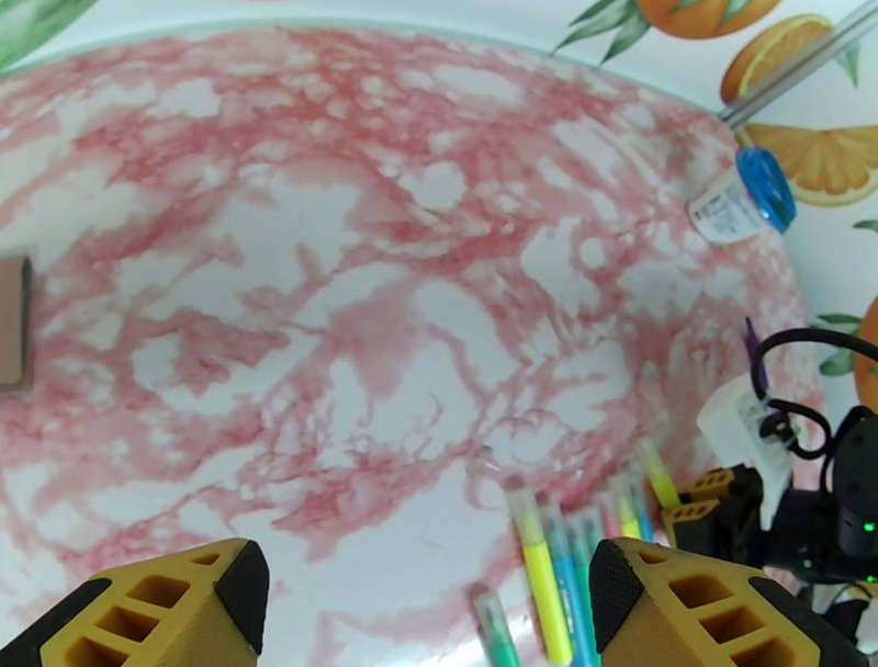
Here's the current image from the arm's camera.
the depth move for the teal pen at pixel 488,610 to reach the blue-lidded container at pixel 747,202, relative to the camera, is farther
In this shot, the vertical image direction of the blue-lidded container at pixel 747,202 with respect to the yellow pen at pixel 522,504 is up.
As seen in the photo, from the teal pen at pixel 488,610 the gripper is off to the left.
Decreasing the gripper's distance from the yellow pen at pixel 522,504 requires a lateral move to the right.
Moving the blue-lidded container at pixel 747,202 over to the yellow pen at pixel 522,504 requires a horizontal shift in the frame to the left.
Along the image's vertical axis, the teal pen at pixel 488,610 is displaced from the blue-lidded container at pixel 747,202 in this direction: down.
